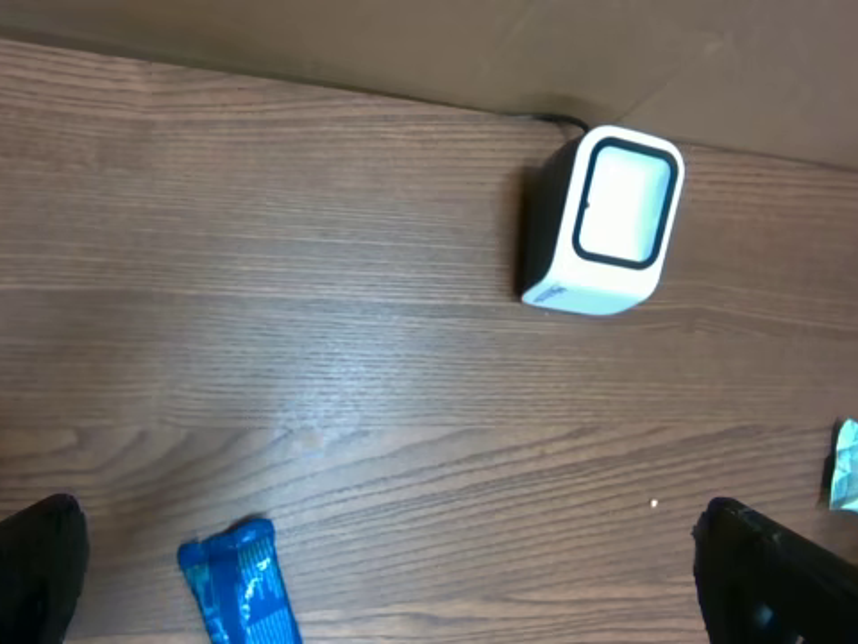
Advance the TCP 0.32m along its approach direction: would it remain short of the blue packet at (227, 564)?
No.
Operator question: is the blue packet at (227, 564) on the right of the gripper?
No.
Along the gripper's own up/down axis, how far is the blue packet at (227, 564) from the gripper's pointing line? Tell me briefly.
Offset is 0.216m down.
